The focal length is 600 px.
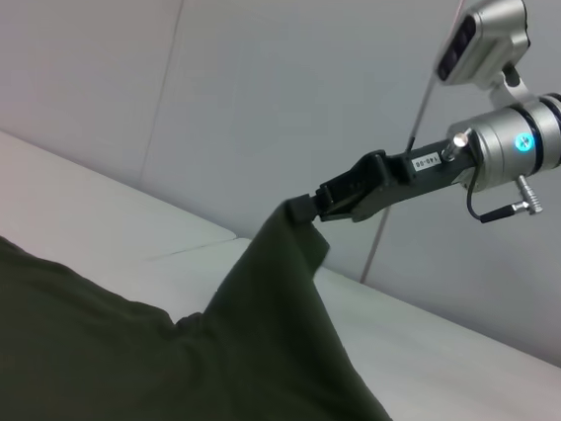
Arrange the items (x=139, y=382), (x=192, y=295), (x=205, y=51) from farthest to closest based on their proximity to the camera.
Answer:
1. (x=205, y=51)
2. (x=192, y=295)
3. (x=139, y=382)

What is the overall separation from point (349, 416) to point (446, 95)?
47.4cm

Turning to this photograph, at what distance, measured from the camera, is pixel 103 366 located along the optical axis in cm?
38.8

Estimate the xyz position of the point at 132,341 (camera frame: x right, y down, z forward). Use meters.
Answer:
(-0.103, 0.092, 0.421)

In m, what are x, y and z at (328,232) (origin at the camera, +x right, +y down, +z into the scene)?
(0.066, 0.031, 0.824)

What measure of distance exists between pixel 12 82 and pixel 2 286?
0.64m

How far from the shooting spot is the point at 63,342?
421 millimetres

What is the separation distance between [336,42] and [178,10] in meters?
0.25

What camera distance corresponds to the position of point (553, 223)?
0.72 meters

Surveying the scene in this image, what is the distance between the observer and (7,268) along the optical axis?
1.677ft

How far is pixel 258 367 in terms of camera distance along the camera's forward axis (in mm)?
443

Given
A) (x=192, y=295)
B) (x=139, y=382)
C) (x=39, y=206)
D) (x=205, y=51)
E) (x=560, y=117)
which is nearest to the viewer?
(x=139, y=382)

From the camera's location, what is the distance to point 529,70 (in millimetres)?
717

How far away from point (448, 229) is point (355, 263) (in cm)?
13.1

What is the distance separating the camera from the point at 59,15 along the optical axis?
96.3cm

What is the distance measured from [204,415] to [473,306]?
48.2 centimetres

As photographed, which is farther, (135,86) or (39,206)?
(135,86)

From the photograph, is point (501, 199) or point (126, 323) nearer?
point (126, 323)

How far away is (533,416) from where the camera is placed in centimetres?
54.2

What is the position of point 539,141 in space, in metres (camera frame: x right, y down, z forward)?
(0.199, -0.053, 0.469)

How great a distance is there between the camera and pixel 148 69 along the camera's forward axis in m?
0.91

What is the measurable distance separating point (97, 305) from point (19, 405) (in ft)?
0.44

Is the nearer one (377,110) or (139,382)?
(139,382)
